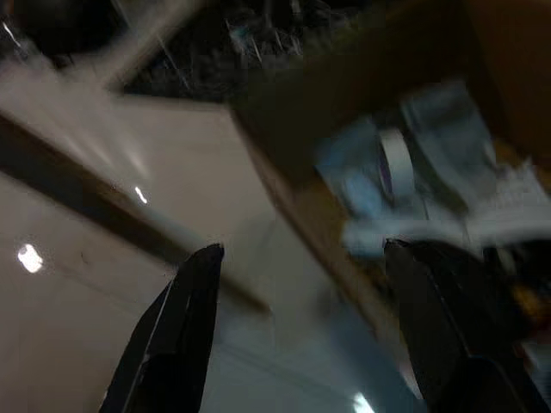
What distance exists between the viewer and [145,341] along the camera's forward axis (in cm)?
7.0

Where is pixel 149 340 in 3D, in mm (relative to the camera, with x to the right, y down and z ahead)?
(-25, 28, 70)

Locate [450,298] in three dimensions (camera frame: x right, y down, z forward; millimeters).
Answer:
(38, 21, 75)

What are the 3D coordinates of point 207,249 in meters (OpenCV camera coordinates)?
(-0.020, 0.014, 0.104)

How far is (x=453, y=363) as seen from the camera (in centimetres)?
7.1

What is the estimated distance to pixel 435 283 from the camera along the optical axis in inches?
3.11

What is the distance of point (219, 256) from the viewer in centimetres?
10.5

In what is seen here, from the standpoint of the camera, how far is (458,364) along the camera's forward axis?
0.07 meters

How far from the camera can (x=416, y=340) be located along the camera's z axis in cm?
9.0

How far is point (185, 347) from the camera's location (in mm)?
72

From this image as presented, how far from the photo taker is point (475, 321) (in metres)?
0.07

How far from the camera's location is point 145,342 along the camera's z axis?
69mm
